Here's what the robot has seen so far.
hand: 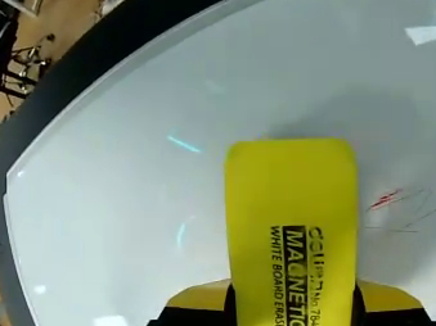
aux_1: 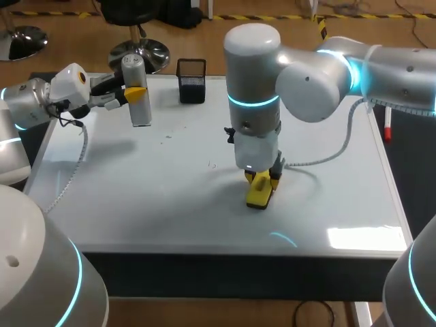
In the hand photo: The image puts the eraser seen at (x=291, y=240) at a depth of 0.09 m.
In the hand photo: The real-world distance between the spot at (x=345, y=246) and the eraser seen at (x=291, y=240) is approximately 0.02 m.
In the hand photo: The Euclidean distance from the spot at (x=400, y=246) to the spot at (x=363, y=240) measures 0.02 m.
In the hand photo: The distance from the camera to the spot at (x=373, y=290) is 0.08 m.
